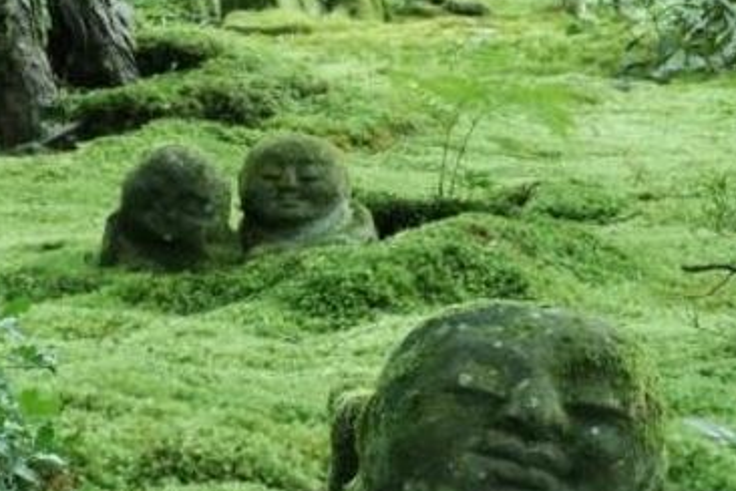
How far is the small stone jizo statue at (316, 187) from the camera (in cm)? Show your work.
Edge pixels: (238, 232), (377, 232)
Real size ≈ 34.4 cm
Size in the image = 377 - 238 = 139 px
Focal length ≈ 2160 px
Depth = focal length · real size / size in the image = 2160 · 34.4 / 139 = 534.6 cm
